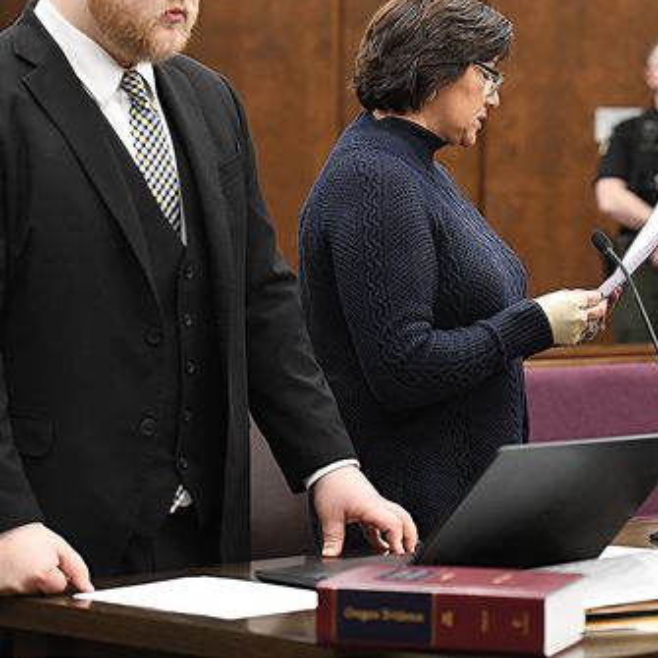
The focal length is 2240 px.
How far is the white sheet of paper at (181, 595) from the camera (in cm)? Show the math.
Opposite edges: (76, 597), (317, 601)
Real span ~ 28.9 cm
Span in pixels = sqrt((317 - 76)**2 + (601 - 597)**2) = 241 px
Distance from the camera = focal length * real span / span in pixels = 2240 * 28.9 / 241 = 268.6 cm
